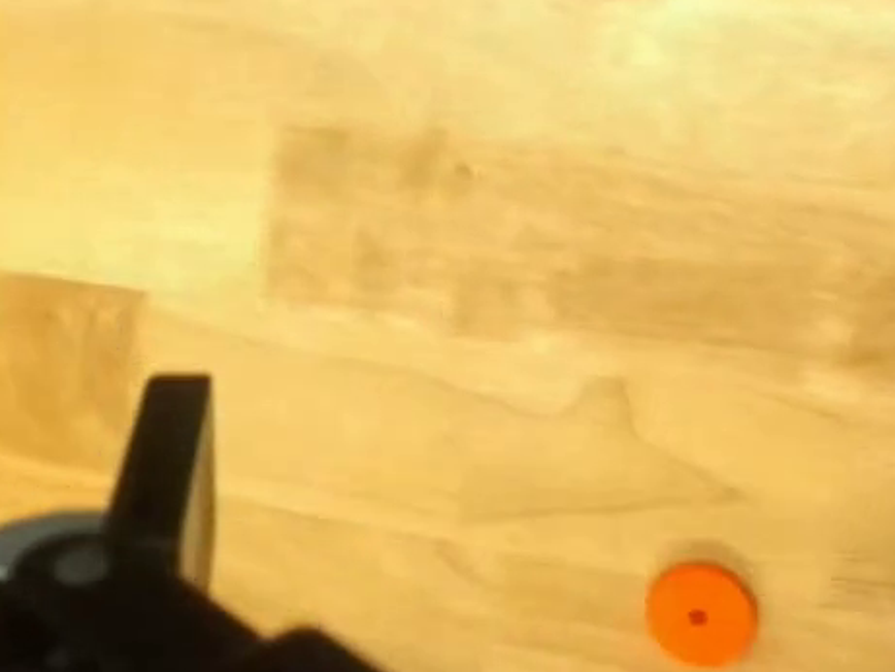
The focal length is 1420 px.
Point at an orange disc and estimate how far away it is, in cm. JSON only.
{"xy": [701, 610], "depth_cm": 50.3}
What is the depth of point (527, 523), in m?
0.53
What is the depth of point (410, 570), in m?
0.54
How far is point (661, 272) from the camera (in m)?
0.50
